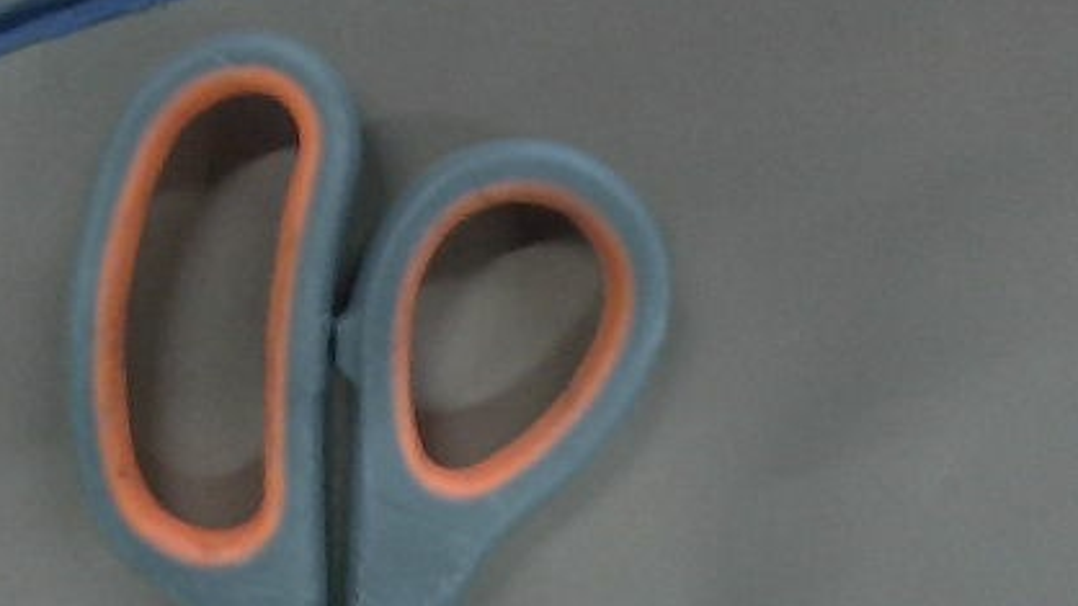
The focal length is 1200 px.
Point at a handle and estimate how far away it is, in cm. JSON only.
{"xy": [251, 576], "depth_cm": 15.9}
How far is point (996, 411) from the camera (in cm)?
17.1
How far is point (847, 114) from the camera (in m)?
0.17
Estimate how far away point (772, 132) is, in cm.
16.5
